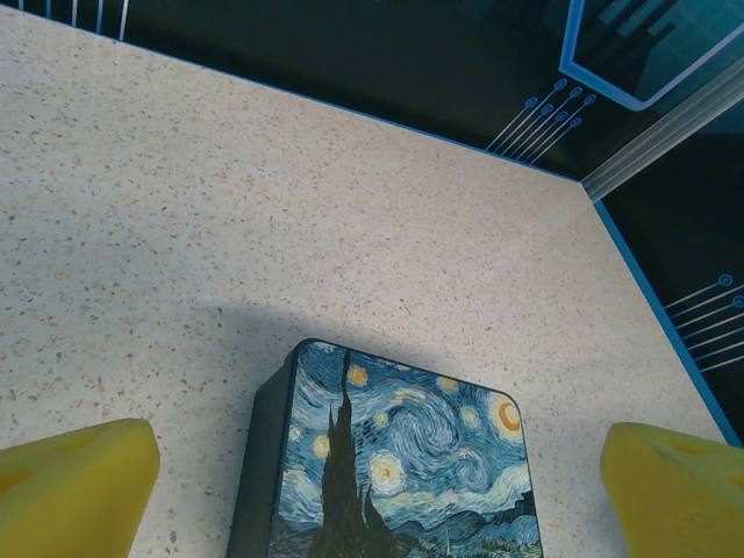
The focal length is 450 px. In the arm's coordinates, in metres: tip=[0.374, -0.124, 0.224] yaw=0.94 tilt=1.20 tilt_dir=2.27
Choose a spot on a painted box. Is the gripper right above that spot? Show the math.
Painted box: at (378, 458)
Going straight down, the gripper lands at: (166, 551)
Gap right in the image ≈ 0.084 m
Gap up in the image ≈ 0.043 m
Image right, in the arm's axes = (cos(yaw), sin(yaw)) = (cos(0.94), sin(0.94)) = (0.590, 0.808)
Image up, in the arm's axes = (-sin(yaw), cos(yaw)) = (-0.808, 0.590)
Move = gap right × image right + gap up × image up = 0.084 × (0.590, 0.808) + 0.043 × (-0.808, 0.590) = (0.015, 0.093) m
New position = tip + move = (0.374, -0.124) + (0.015, 0.093) = (0.389, -0.031) m
Length of the move = √(0.015² + 0.093²) = 0.094 m
Lined up (within 0.02 m)? 0.094 ≥ 0.02, so no
